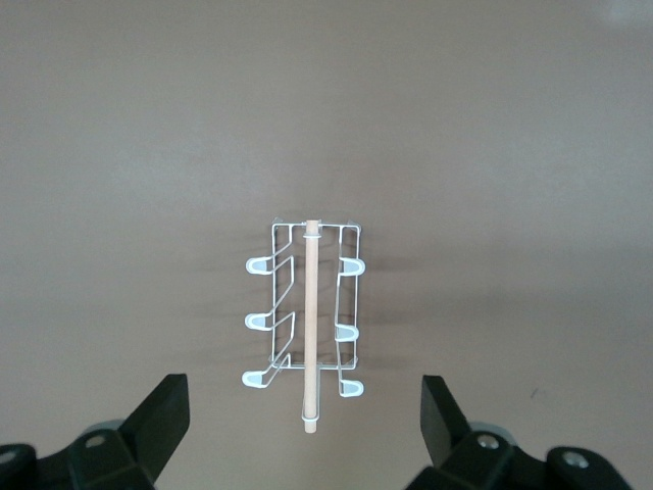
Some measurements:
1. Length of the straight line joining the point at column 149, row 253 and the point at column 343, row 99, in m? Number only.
0.379
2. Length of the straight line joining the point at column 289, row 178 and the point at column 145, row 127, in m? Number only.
0.230
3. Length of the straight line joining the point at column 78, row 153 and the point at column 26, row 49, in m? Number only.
0.163
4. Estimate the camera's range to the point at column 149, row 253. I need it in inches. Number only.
24.1
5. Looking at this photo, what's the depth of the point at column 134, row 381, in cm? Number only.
63.6
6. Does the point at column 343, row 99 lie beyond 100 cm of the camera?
no
